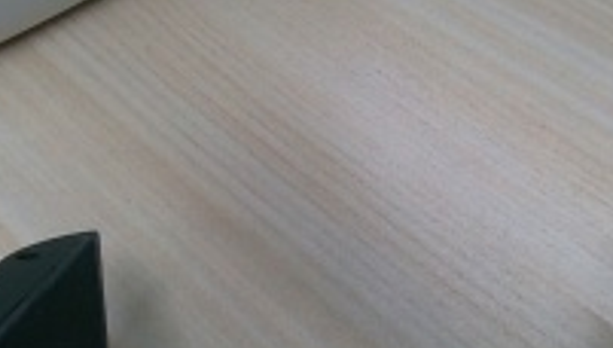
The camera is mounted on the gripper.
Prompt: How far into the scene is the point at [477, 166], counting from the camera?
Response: 12.4 cm

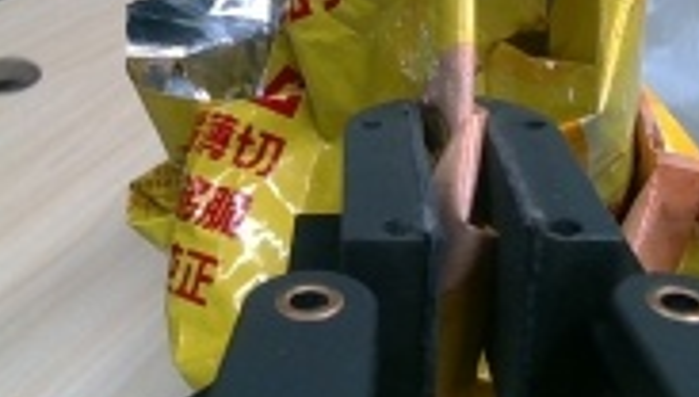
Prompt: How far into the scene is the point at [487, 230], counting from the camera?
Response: 9.1 cm

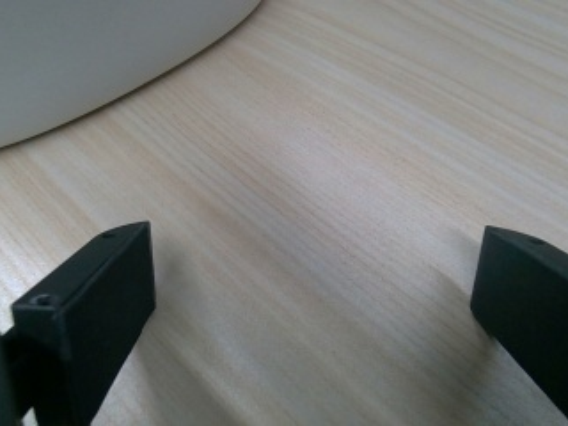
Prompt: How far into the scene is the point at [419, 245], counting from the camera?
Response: 11.5 cm

